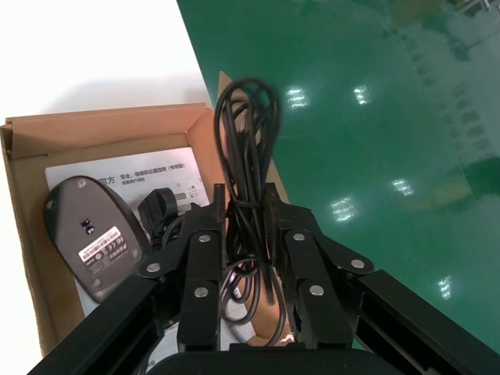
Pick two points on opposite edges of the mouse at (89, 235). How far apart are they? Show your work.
Physical size ≈ 6.0 cm
Edge pixels: (62, 255), (128, 208)
Size in the image = √((128 − 62)² + (255 − 208)²) = 81 px
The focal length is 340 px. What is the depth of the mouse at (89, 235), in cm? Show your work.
Distance from the camera = focal length × physical size ÷ size in the image = 340 × 6.0 ÷ 81 = 25.2 cm
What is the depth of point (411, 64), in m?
2.513
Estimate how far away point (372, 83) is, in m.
2.177
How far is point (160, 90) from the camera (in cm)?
38.1
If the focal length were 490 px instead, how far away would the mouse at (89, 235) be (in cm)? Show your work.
Distance from the camera = focal length × physical size ÷ size in the image = 490 × 6.0 ÷ 81 = 36.3 cm
